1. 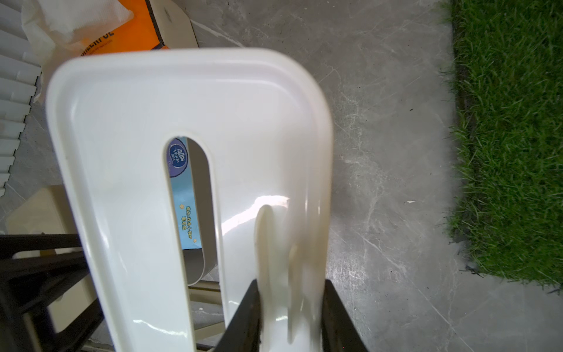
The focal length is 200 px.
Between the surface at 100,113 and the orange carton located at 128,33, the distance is 21.6 cm.
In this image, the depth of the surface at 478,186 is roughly 19.9 cm.
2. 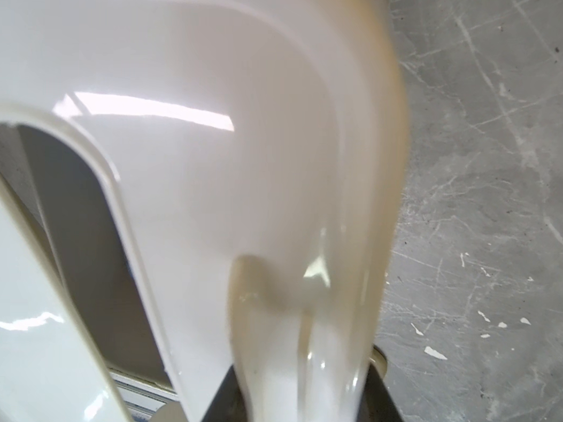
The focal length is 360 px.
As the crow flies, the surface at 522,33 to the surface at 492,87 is 2.4 cm.
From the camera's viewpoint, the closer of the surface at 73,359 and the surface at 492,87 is the surface at 73,359.
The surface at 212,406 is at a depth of 8.0 cm.
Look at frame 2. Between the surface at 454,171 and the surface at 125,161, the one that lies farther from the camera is the surface at 454,171.
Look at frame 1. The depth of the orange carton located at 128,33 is 23.1 cm.
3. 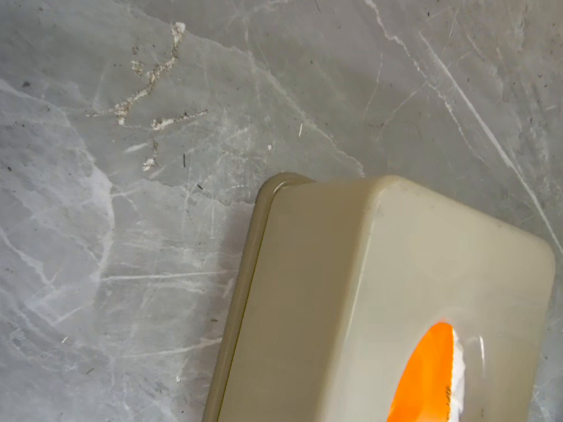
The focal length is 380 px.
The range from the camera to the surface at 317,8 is 23.9 cm.
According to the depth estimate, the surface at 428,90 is 27.0 cm from the camera.
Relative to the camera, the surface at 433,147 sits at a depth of 27.1 cm.
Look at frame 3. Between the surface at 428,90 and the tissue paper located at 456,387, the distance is 18.6 cm.
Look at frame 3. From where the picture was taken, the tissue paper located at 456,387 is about 17.3 cm away.
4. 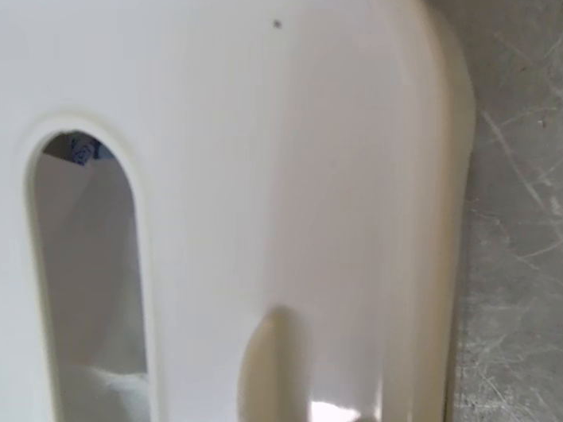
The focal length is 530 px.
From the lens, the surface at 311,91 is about 8.1 cm away.
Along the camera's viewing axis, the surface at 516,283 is 18.2 cm out.
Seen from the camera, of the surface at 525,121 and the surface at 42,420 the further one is the surface at 525,121.
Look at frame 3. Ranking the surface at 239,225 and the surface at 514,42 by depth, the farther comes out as the surface at 514,42.
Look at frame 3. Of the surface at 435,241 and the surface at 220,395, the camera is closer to the surface at 435,241.
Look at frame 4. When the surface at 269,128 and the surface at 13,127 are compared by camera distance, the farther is the surface at 13,127.
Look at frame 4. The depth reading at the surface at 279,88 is 8.2 cm.
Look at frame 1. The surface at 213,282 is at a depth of 30.7 cm.
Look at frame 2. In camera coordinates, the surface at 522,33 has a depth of 15.0 cm.
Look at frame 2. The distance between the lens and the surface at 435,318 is 24.2 cm.
